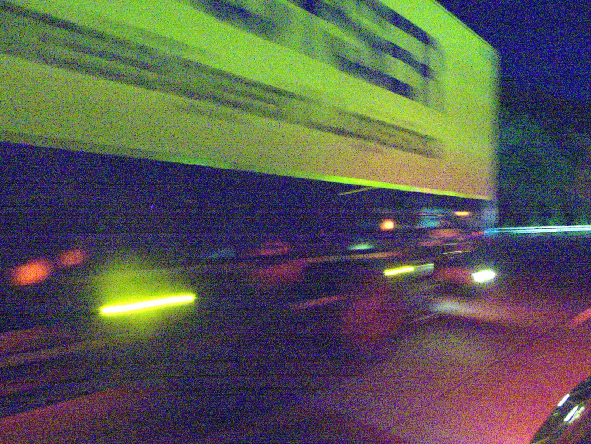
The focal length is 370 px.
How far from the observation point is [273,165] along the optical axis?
8.51 ft

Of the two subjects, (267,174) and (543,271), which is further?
(543,271)

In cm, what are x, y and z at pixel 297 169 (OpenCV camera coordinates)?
(2, -38, 273)

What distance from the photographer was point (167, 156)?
2110mm

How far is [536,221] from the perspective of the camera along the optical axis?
4038 centimetres

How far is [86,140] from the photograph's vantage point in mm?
1799

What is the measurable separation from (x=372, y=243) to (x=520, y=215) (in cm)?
4466

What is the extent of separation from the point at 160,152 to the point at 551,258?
656 inches

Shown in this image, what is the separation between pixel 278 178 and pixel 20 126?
1.59m

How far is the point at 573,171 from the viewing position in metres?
65.8

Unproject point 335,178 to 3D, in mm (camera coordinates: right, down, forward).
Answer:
(332, -356, 3115)

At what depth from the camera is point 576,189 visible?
2306 inches

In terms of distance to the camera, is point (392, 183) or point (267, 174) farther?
point (392, 183)

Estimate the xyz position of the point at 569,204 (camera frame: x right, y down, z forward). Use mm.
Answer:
(37940, -2297, 52575)

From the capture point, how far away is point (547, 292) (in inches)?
309

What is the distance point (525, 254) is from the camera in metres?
16.2

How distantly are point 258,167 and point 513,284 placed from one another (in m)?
8.25

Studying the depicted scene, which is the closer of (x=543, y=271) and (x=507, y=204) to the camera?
(x=543, y=271)

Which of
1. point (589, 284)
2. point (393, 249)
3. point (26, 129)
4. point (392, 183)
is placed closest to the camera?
point (26, 129)

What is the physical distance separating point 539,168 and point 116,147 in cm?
5963

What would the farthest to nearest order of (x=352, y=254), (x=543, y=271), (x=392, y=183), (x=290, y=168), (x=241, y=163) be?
(x=543, y=271)
(x=352, y=254)
(x=392, y=183)
(x=290, y=168)
(x=241, y=163)

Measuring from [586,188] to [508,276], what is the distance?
2827 inches

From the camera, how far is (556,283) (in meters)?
9.02
